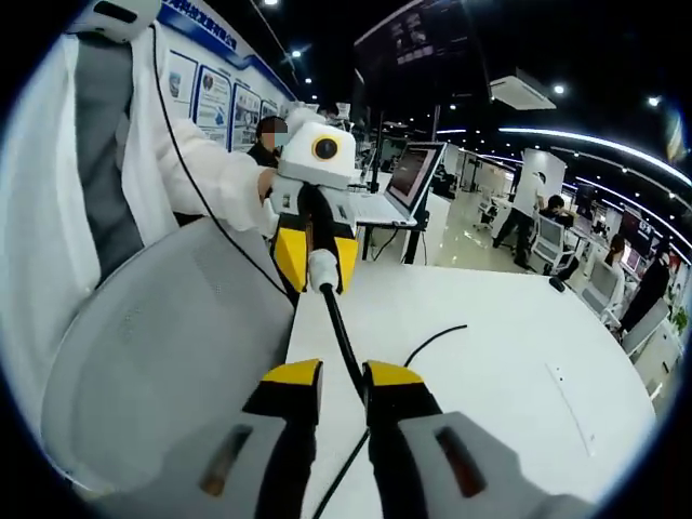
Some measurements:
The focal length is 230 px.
nearer to lens (pixel (x=224, y=216) / pixel (x=265, y=262))	Pixel (x=224, y=216).
d(pixel (x=174, y=193), pixel (x=220, y=271))	140 mm.
pixel (x=174, y=193) depth estimate	252 mm.
pixel (x=220, y=271)-pixel (x=491, y=160) closer to camera	Pixel (x=220, y=271).
pixel (x=393, y=214) depth estimate	653 mm.
depth to pixel (x=321, y=345)	387 mm.
